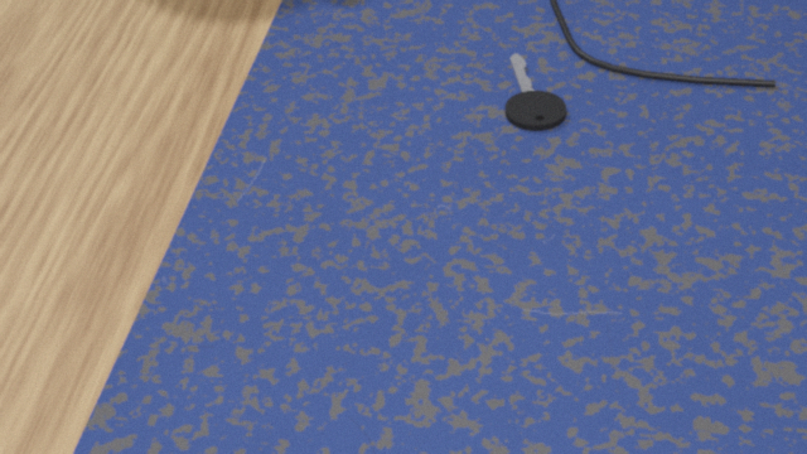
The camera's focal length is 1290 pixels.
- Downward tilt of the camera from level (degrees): 40°
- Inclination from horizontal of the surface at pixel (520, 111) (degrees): 0°
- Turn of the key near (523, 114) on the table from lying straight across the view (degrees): 74°
